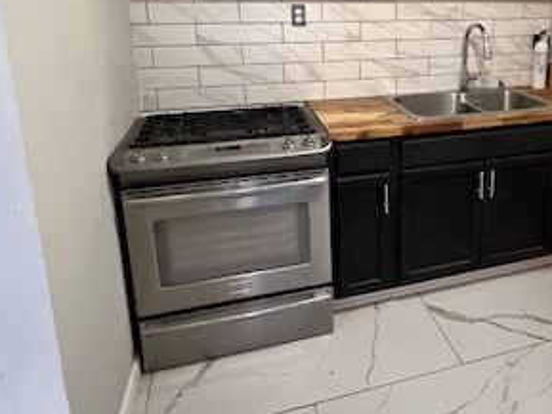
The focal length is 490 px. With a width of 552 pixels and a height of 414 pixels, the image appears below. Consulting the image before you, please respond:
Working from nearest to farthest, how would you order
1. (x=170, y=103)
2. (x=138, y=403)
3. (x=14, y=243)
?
(x=14, y=243) → (x=138, y=403) → (x=170, y=103)

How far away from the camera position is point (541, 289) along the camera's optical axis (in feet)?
7.57

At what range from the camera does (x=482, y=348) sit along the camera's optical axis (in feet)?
6.62

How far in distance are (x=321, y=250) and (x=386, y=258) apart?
0.34 m

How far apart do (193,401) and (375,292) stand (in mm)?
836

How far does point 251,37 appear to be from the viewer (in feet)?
7.79

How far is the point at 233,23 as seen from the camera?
2346mm

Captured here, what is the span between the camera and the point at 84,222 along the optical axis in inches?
63.7

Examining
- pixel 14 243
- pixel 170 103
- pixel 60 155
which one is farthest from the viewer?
pixel 170 103

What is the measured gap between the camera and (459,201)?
2.22 metres

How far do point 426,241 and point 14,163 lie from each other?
6.74 feet

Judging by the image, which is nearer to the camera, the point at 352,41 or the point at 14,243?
the point at 14,243

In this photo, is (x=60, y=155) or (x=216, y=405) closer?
(x=60, y=155)

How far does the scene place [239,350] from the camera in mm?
2237

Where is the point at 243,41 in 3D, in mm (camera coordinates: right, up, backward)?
(-144, 803, -2381)

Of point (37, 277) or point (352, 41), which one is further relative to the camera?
point (352, 41)

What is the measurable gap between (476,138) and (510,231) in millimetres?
555

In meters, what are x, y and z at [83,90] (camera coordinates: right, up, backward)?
(-0.54, 0.36, -1.61)

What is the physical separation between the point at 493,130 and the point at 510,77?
0.70 m

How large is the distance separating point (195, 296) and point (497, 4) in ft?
6.76

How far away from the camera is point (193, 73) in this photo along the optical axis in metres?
2.43

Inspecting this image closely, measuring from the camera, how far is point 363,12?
2.36m

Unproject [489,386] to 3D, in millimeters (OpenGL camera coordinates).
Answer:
(803, -661, -1847)
